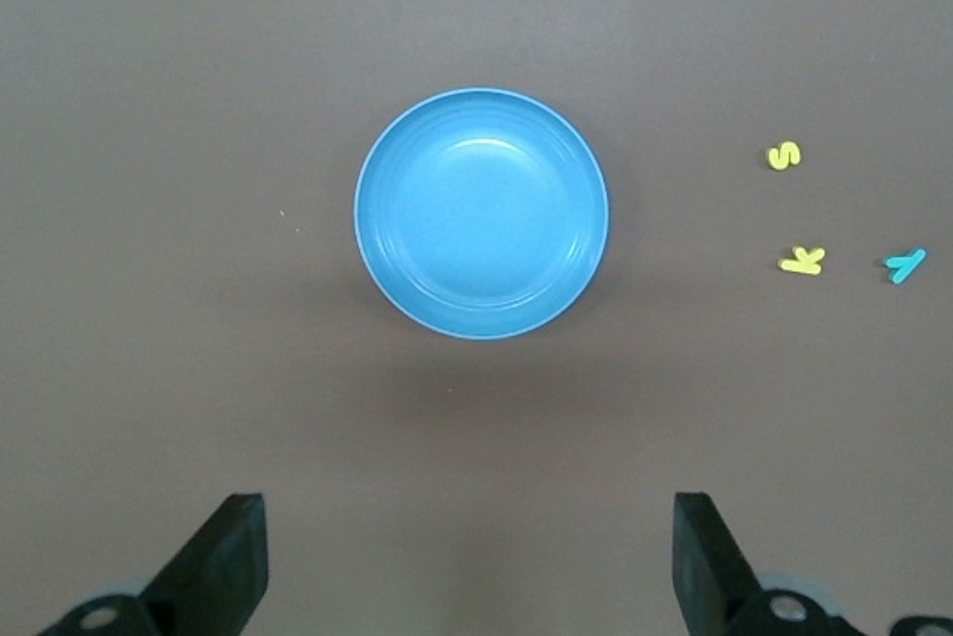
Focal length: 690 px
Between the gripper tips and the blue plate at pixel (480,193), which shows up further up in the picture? The blue plate at pixel (480,193)
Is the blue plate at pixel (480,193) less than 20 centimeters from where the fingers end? No
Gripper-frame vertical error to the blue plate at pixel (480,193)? Up by 7.0 centimeters
